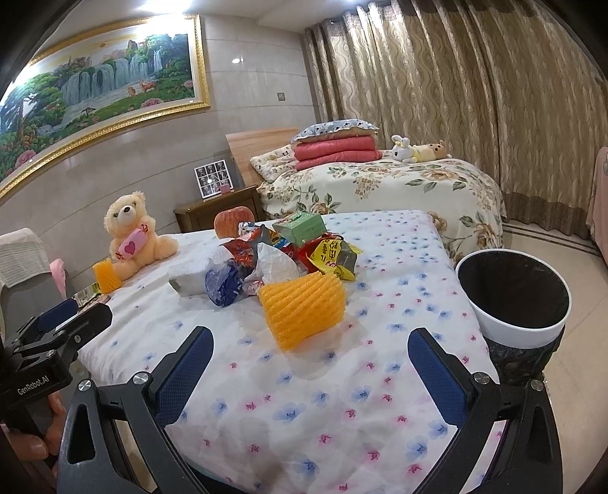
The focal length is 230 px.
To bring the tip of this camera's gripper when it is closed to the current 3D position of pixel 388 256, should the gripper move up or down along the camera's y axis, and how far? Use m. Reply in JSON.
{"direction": "up", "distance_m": 0.043}

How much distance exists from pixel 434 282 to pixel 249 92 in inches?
86.81

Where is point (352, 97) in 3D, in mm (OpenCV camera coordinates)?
(429, -1640, 1900)

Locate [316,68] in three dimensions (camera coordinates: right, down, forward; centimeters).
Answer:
(8.1, -210.0, 191.1)

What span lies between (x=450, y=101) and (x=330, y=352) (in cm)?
214.0

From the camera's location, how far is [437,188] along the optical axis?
83.0 centimetres

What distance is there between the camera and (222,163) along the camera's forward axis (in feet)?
5.002

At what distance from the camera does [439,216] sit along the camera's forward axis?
834 millimetres

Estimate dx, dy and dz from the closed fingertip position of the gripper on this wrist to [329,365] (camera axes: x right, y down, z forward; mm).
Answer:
(16, 51, 52)

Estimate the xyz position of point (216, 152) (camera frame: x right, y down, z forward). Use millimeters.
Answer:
(-738, -862, 1626)

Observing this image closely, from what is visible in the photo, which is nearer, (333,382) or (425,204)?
(333,382)

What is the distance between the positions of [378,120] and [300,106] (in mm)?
848

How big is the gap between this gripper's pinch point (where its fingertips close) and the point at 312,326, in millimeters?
70

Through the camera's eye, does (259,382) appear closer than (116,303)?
Yes

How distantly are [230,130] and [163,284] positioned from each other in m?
1.741

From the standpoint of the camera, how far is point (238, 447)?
12.1cm

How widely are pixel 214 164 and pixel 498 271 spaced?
5.637 feet

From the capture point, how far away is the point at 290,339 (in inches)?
7.44

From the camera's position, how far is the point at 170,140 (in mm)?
1336

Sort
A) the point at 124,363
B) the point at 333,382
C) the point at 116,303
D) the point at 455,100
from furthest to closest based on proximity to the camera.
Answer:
the point at 455,100
the point at 116,303
the point at 124,363
the point at 333,382

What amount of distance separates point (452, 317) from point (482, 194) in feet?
2.836

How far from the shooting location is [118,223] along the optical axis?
0.430 meters

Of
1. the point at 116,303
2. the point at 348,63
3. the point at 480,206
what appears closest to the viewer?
the point at 116,303

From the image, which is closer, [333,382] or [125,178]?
[333,382]

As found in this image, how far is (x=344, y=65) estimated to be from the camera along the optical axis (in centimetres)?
174.2

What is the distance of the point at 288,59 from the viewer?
1826 mm

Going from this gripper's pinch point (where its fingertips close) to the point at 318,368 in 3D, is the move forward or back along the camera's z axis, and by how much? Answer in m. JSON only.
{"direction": "forward", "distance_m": 0.051}
